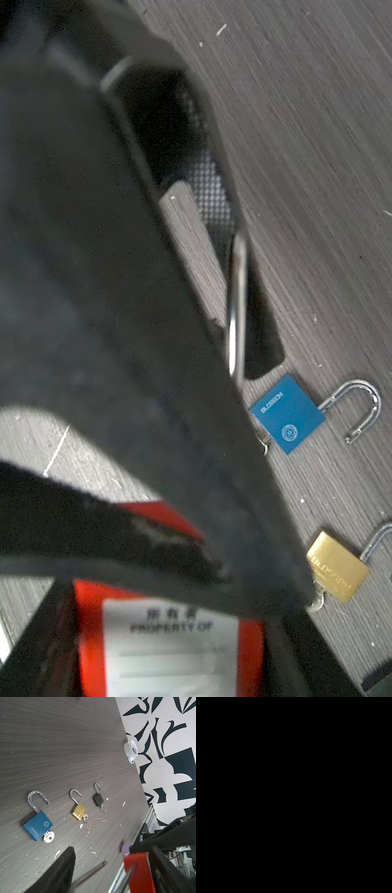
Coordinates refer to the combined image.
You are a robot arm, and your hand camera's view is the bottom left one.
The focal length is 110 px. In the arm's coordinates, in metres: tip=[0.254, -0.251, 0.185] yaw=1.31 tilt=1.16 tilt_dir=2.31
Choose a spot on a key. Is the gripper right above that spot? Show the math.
Key: pixel (48, 837)
Where the gripper would land: (33, 849)
Error right in the image ≈ 0.019 m
Error up in the image ≈ 0.018 m
Image right, in the arm's axes = (cos(yaw), sin(yaw)) = (cos(1.31), sin(1.31)) = (0.258, 0.966)
Image up, in the arm's axes = (-sin(yaw), cos(yaw)) = (-0.966, 0.258)
Move = error right × image right + error up × image up = 0.019 × (0.258, 0.966) + 0.018 × (-0.966, 0.258) = (-0.012, 0.023) m
Goal = tip + move = (0.254, -0.251) + (-0.012, 0.023) = (0.242, -0.228) m
Length of the move = √((-0.012)² + 0.023²) = 0.026 m
Lined up (within 0.02 m)? 0.026 ≥ 0.02, so no
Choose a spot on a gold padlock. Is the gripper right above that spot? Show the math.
Gold padlock: pixel (79, 813)
Where the gripper would land: (33, 849)
Error right in the image ≈ 0.081 m
Error up in the image ≈ 0.071 m
Image right, in the arm's axes = (cos(yaw), sin(yaw)) = (cos(1.31), sin(1.31)) = (0.258, 0.966)
Image up, in the arm's axes = (-sin(yaw), cos(yaw)) = (-0.966, 0.258)
Move = error right × image right + error up × image up = 0.081 × (0.258, 0.966) + 0.071 × (-0.966, 0.258) = (-0.048, 0.097) m
Goal = tip + move = (0.254, -0.251) + (-0.048, 0.097) = (0.206, -0.154) m
Length of the move = √((-0.048)² + 0.097²) = 0.108 m
Lined up (within 0.02 m)? 0.108 ≥ 0.02, so no
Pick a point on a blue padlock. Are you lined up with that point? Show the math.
Blue padlock: pixel (38, 826)
Where the gripper would land: (33, 849)
Error right in the image ≈ -0.006 m, after correcting for the viewing angle (in raw pixels, the point is right of the landing spot)
Error up in the image ≈ 0.034 m
Image right, in the arm's axes = (cos(yaw), sin(yaw)) = (cos(1.31), sin(1.31)) = (0.258, 0.966)
Image up, in the arm's axes = (-sin(yaw), cos(yaw)) = (-0.966, 0.258)
Move = error right × image right + error up × image up = -0.006 × (0.258, 0.966) + 0.034 × (-0.966, 0.258) = (-0.034, 0.003) m
Goal = tip + move = (0.254, -0.251) + (-0.034, 0.003) = (0.220, -0.248) m
Length of the move = √((-0.034)² + 0.003²) = 0.034 m
Lined up (within 0.02 m)? 0.034 ≥ 0.02, so no
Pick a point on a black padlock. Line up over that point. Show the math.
Black padlock: pixel (98, 799)
Where the gripper would land: (33, 849)
Error right in the image ≈ 0.143 m
Error up in the image ≈ 0.123 m
Image right, in the arm's axes = (cos(yaw), sin(yaw)) = (cos(1.31), sin(1.31)) = (0.258, 0.966)
Image up, in the arm's axes = (-sin(yaw), cos(yaw)) = (-0.966, 0.258)
Move = error right × image right + error up × image up = 0.143 × (0.258, 0.966) + 0.123 × (-0.966, 0.258) = (-0.082, 0.170) m
Goal = tip + move = (0.254, -0.251) + (-0.082, 0.170) = (0.172, -0.081) m
Length of the move = √((-0.082)² + 0.170²) = 0.189 m
Lined up before the move (within 0.02 m)? 0.189 ≥ 0.02, so no
